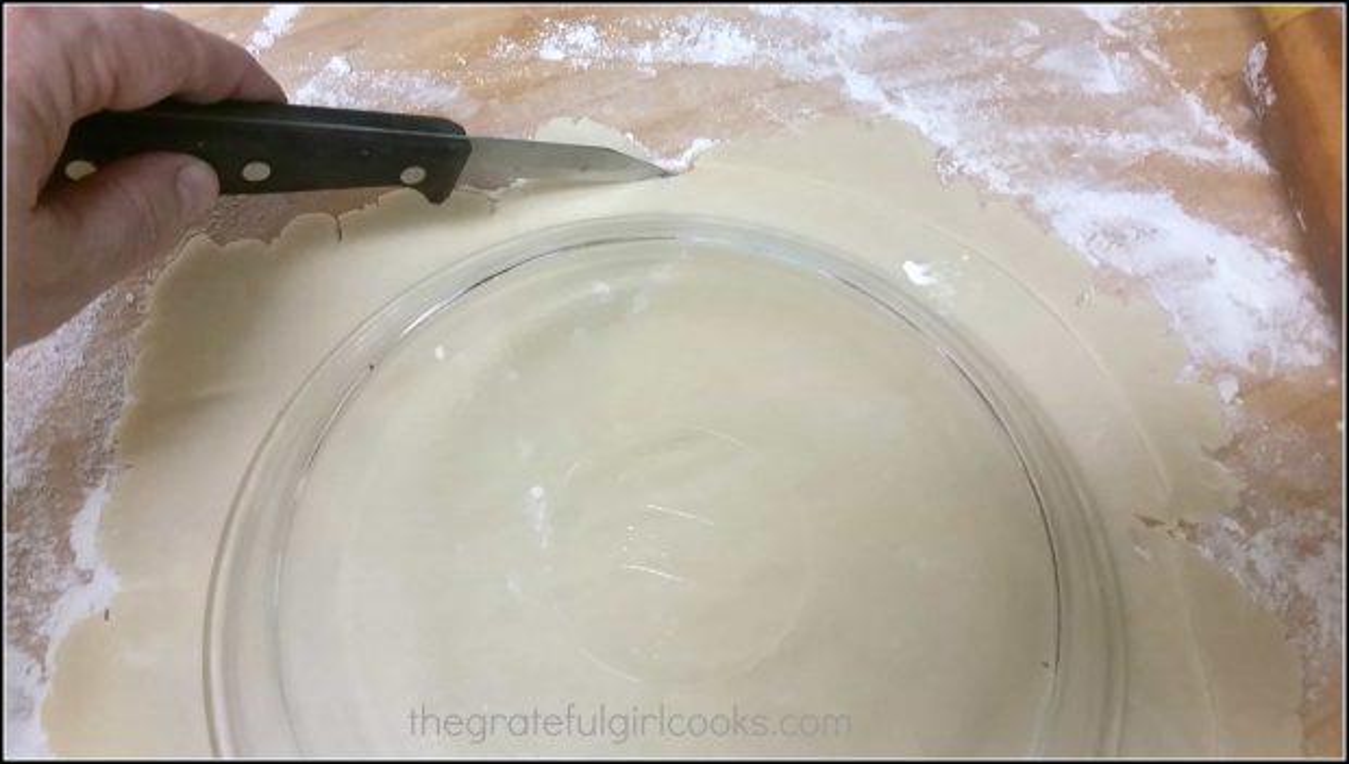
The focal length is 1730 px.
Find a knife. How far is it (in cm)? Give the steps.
Pixel: (331, 149)
Opposite edges: (70, 136), (662, 170)
Size in pixels = √((662 − 70)² + (170 − 136)²) = 593 px
Real size ≈ 17.5 cm
Depth = focal length × real size ÷ size in pixels = 1730 × 17.5 ÷ 593 = 51.1 cm
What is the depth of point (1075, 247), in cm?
55.3
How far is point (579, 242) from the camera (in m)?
0.57
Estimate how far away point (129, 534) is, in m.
0.50
